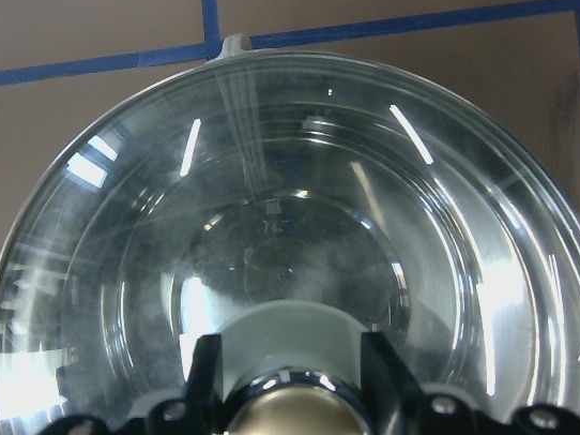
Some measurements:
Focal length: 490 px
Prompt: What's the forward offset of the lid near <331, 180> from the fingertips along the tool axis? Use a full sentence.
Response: Depth-wise, along the approach, the lid near <331, 180> lies in front of the fingers by 4 in.

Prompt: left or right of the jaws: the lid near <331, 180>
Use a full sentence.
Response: To center on the lid near <331, 180>, the arm must translate right.

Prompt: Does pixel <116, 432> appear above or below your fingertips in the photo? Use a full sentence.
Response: Pixel <116, 432> appears below the fingertips in the photo.

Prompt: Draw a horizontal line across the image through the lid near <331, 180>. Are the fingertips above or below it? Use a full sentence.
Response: In the image, the fingertips are below the lid near <331, 180>.

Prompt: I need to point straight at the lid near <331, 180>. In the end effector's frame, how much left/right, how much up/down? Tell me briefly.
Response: Move 1 in to the right and 2 in up.

